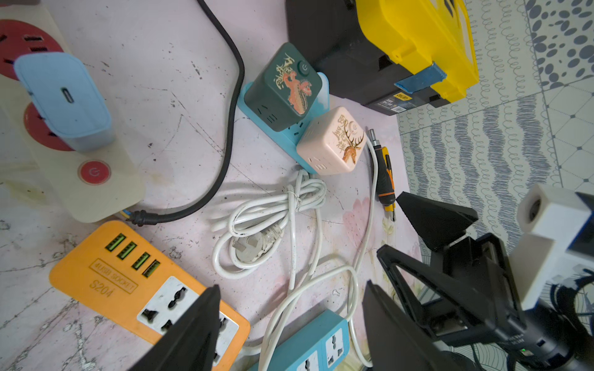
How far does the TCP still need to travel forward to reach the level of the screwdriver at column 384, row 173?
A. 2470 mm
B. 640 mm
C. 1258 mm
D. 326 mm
D. 326 mm
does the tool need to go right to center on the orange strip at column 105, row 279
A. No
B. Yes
A. No
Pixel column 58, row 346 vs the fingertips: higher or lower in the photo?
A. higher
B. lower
B. lower
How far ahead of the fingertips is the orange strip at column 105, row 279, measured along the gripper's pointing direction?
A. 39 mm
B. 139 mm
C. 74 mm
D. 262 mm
A. 39 mm
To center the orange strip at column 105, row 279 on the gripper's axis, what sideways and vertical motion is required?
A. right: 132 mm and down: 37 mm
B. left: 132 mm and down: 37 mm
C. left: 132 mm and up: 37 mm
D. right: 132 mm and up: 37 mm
B. left: 132 mm and down: 37 mm
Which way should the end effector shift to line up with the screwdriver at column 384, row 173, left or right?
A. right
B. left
A. right
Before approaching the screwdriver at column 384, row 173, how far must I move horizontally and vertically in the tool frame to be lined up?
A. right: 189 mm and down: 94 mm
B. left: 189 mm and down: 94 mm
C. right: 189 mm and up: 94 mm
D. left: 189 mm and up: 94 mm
A. right: 189 mm and down: 94 mm
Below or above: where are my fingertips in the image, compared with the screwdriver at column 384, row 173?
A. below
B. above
A. below
